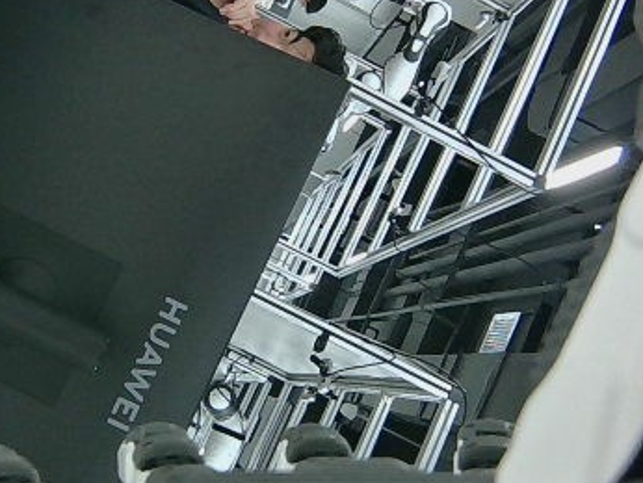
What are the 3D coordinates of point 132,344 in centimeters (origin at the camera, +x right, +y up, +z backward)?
(-14.4, -7.9, -65.0)

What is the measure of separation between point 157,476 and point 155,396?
482 millimetres

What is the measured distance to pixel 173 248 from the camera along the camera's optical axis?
2.157ft

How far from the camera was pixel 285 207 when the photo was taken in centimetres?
67.0

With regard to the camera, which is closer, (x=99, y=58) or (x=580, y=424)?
(x=580, y=424)

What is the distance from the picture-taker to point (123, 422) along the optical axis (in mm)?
645

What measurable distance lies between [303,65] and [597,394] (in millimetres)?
609

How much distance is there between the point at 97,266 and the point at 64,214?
0.049 m

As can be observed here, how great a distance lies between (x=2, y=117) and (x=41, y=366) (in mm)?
198

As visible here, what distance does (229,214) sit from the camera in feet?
2.177

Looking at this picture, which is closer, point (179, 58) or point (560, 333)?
point (560, 333)

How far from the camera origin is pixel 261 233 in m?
0.666

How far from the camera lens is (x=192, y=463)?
188mm

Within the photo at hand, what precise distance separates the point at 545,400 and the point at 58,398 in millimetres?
600

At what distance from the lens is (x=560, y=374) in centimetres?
9.5

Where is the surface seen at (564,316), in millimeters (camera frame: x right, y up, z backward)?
(29, -9, -105)

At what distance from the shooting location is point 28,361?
2.107 feet

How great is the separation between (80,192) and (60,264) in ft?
0.191

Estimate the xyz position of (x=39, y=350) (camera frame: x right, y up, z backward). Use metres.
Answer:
(-0.193, -0.075, -0.580)

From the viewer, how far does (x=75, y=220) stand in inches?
25.75
